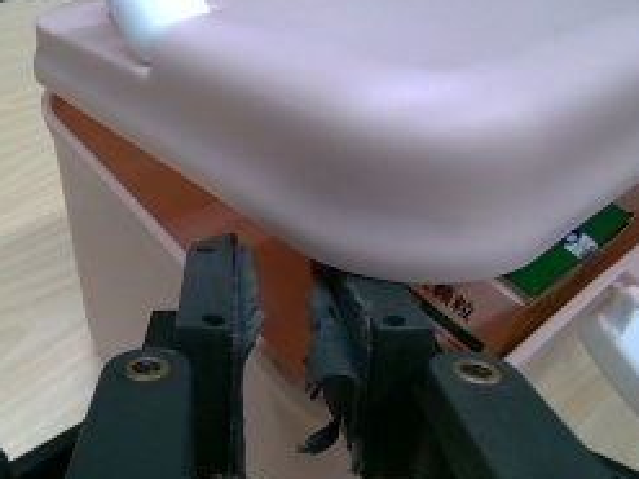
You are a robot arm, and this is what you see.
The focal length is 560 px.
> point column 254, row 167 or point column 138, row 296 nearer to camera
point column 254, row 167
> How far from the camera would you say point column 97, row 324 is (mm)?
222 mm
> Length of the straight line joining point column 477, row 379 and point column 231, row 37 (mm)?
72 mm
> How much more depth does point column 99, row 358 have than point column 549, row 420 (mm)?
178 mm
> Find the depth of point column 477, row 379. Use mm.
74 mm
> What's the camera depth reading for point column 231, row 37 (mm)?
104 mm
